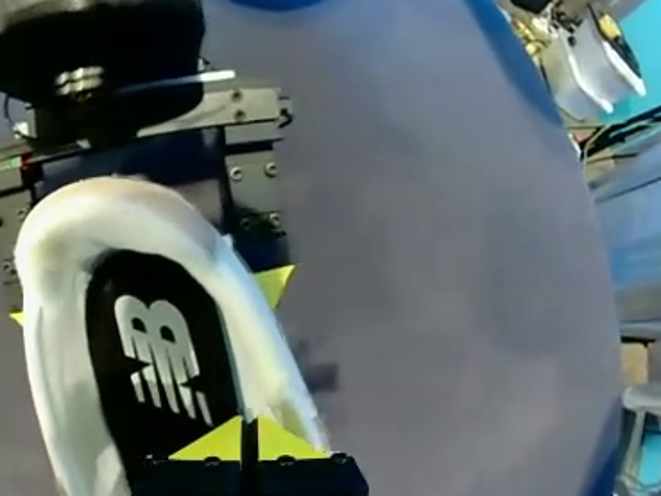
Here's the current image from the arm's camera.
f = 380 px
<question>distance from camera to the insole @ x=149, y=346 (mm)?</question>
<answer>135</answer>
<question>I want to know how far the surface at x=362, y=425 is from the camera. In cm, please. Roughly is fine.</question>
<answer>20</answer>
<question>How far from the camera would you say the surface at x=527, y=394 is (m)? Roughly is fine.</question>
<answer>0.24</answer>
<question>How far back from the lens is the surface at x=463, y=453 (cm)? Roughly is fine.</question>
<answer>21</answer>
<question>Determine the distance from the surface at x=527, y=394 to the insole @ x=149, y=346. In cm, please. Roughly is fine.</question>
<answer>26</answer>
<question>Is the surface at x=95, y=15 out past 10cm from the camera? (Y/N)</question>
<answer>N</answer>
